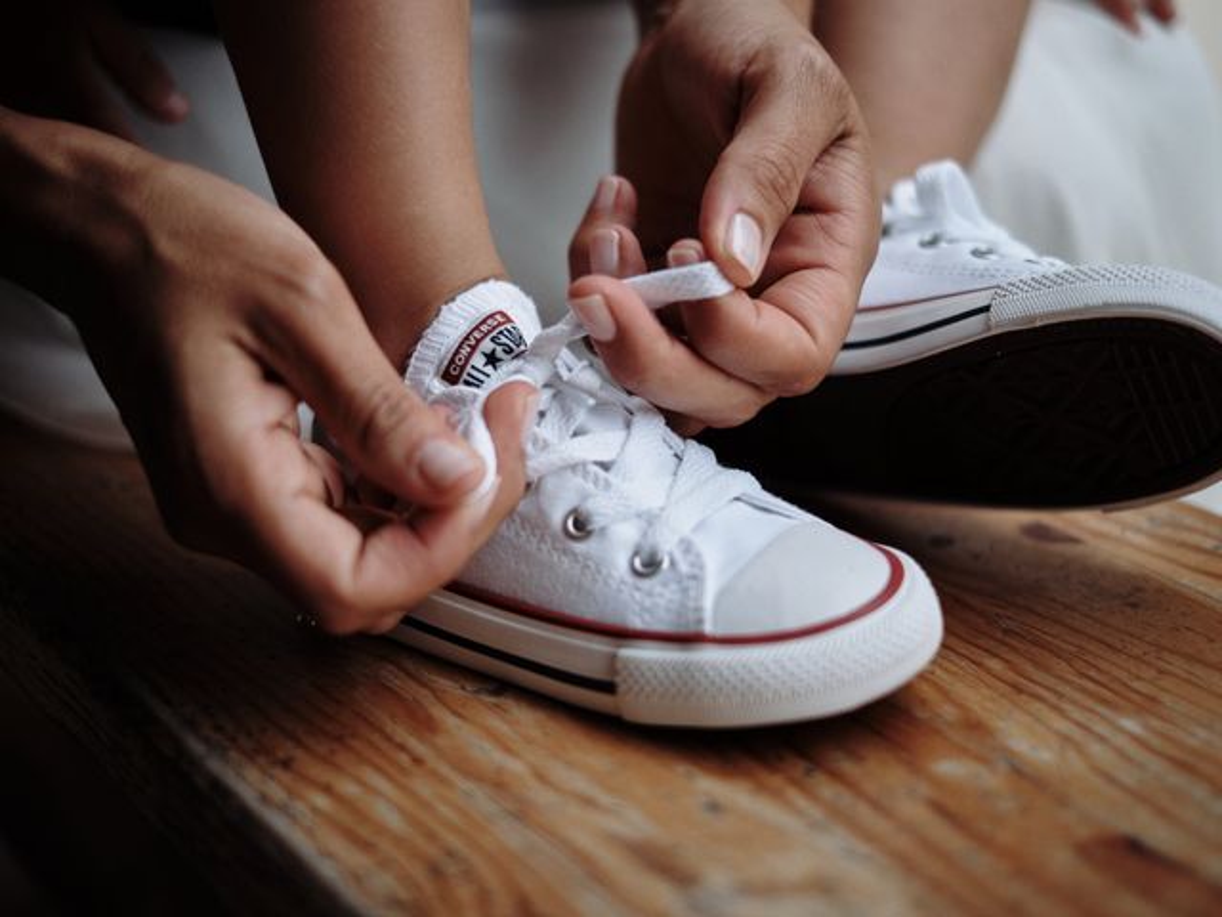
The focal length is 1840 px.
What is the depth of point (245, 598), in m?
0.466
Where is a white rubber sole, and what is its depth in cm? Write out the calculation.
Pixel: (692, 663)
Edge pixels: (394, 637), (925, 663)
Size in the image = sqrt((925 - 394)^2 + (663 - 637)^2) = 532 px
Real size ≈ 11.3 cm
Distance = focal length * real size / size in the image = 1840 * 11.3 / 532 = 39.1 cm
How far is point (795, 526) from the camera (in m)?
0.411
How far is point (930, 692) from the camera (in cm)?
41.8
